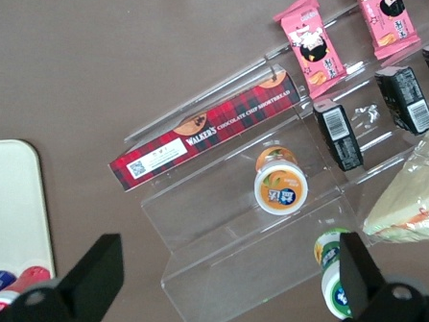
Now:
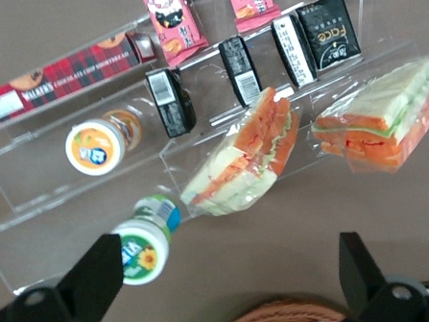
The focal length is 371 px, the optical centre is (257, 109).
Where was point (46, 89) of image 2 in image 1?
[209, 133]
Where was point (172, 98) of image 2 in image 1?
[346, 132]
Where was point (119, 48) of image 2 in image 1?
[281, 87]
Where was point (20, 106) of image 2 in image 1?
[184, 151]
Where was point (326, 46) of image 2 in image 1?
out of view
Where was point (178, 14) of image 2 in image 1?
[323, 48]
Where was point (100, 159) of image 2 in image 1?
[289, 199]
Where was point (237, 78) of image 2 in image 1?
[409, 107]
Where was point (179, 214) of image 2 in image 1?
hidden
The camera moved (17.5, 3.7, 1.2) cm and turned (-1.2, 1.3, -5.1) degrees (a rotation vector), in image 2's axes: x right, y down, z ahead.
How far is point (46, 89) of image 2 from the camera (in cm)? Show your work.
In image 1: (209, 133)
Lens distortion: small
With the camera's turn undone = (209, 133) rotated by (1.2, -1.3, 5.1) degrees = (199, 121)
Disparity in x = 199 − 46 = 153 px
Pixels from centre = 199 − 257 = -58 px
Depth = (focal length × move right − pixels from centre × move ahead) ÷ disparity = (371 × 17.5 − (-58) × 1.2) ÷ 153 = (6492.5 − (-69.6)) ÷ 153 = 6562.1 ÷ 153 = 42.9 cm
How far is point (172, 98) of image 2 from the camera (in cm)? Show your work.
In image 1: (346, 132)
Lens distortion: small
With the camera's turn undone = (346, 132) rotated by (1.2, -1.3, 5.1) degrees = (335, 132)
Disparity in x = 335 − 172 = 163 px
Pixels from centre = 335 − 257 = 78 px
Depth = (focal length × move right − pixels from centre × move ahead) ÷ disparity = (371 × 17.5 − 78 × 1.2) ÷ 163 = (6492.5 − 93.6) ÷ 163 = 6398.9 ÷ 163 = 39.3 cm
